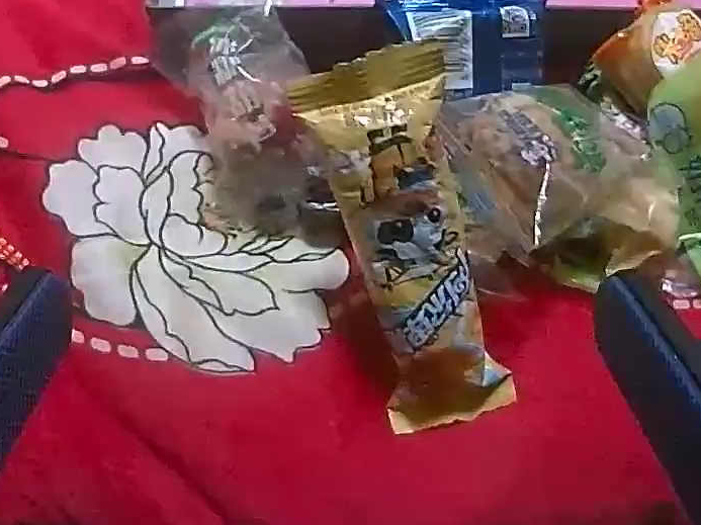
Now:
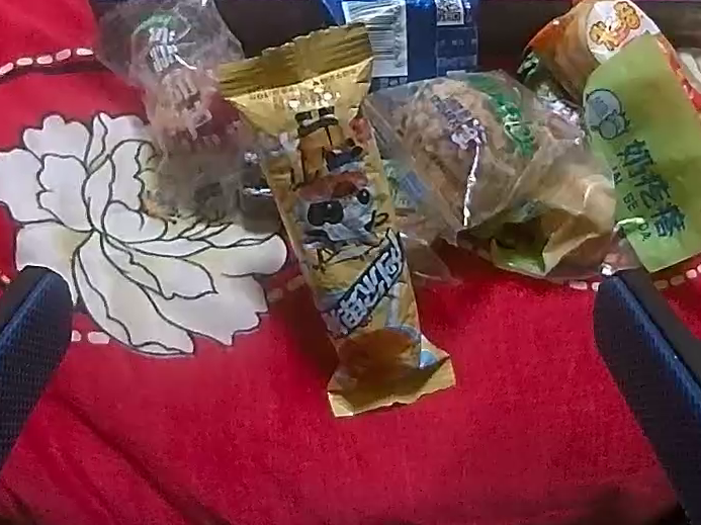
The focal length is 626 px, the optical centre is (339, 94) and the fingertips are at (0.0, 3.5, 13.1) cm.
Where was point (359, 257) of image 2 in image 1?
[428, 275]
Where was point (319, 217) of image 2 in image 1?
[388, 236]
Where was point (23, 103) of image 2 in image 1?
[78, 113]
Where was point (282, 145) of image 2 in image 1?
[353, 162]
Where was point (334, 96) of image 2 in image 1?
[406, 113]
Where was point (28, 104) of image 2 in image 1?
[83, 114]
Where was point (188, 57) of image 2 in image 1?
[251, 68]
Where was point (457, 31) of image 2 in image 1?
[523, 43]
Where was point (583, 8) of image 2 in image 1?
[647, 20]
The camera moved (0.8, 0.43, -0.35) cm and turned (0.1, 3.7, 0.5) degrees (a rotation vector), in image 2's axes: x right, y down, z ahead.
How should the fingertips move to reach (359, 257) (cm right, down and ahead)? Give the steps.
Match in image 1: (428, 275)
Lens distortion: small
Without the rotation = (428, 275) rotated by (-0.1, -3.7, -0.5) degrees = (389, 274)
Disparity in x = 389 − 359 = 30 px
Pixels from centre = 389 − 339 = 50 px
Depth = (focal length × move right − pixels from centre × move ahead) / disparity = (626 × 0.8 − 50 × (-0.35)) / 30 = (500.8 − (-17.5)) / 30 = 518.3 / 30 = 17.3 cm
Right of the camera = (x − centre x) × depth / focal length = (359 − 339) × 17.3 / 626 = 0.6 cm
Down from the camera = (y − centre y) × depth / focal length = (257 − 94) × 17.3 / 626 = 4.5 cm
Offset = (right, down, depth) − fingertips = (0.6, 4.5, 17.3) − (0.0, 3.5, 13.1) = (0.6, 1.0, 4.2) cm
Would closing now pinch that exact spot? no
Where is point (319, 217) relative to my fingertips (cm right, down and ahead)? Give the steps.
Match in image 1: (388, 236)
Lens distortion: small
Without the rotation = (388, 236) rotated by (-0.1, -3.7, -0.5) degrees = (349, 236)
Disparity in x = 349 − 319 = 30 px
Pixels from centre = 349 − 339 = 10 px
Depth = (focal length × move right − pixels from centre × move ahead) / disparity = (626 × 0.8 − 10 × (-0.35)) / 30 = (500.8 − (-3.5)) / 30 = 504.3 / 30 = 16.8 cm
Right of the camera = (x − centre x) × depth / focal length = (319 − 339) × 16.8 / 626 = -0.5 cm
Down from the camera = (y − centre y) × depth / focal length = (217 − 94) × 16.8 / 626 = 3.3 cm
Offset = (right, down, depth) − fingertips = (-0.5, 3.3, 16.8) − (0.0, 3.5, 13.1) = (-0.5, -0.2, 3.7) cm
Would closing now pinch that exact spot? no
